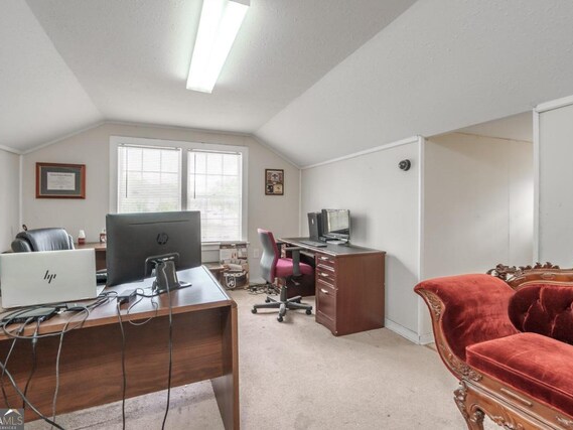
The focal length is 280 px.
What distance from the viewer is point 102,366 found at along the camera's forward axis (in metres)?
1.40

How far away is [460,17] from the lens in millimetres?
1510

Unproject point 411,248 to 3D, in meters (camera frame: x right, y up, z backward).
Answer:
(1.20, -0.32, -2.70)

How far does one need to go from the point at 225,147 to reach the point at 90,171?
182cm

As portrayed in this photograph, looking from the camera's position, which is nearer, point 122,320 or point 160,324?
point 122,320

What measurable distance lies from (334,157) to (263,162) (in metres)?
1.24

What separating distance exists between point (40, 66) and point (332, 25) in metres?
2.15

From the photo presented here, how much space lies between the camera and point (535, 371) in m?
1.20

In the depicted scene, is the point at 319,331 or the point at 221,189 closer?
the point at 319,331

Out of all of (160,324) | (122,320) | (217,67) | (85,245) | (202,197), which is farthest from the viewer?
(202,197)

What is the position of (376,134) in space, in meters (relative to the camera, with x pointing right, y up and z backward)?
(0.93, 0.84, -2.91)

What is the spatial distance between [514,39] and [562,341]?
1.63 meters

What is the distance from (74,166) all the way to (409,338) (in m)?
4.37

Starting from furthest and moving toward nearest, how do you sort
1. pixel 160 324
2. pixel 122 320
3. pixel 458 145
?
pixel 458 145 > pixel 160 324 > pixel 122 320

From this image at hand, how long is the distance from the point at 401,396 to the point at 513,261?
2191 millimetres

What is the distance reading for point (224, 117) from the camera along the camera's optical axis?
354cm

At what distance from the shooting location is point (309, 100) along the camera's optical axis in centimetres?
286

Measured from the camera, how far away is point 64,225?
3.48m

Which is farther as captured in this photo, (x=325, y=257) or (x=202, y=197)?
(x=202, y=197)

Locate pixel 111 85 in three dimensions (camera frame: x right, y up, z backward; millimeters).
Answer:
(-1662, 1230, -2604)

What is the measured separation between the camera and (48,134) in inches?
125

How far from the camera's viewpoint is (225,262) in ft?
13.7

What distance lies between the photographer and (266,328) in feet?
9.29
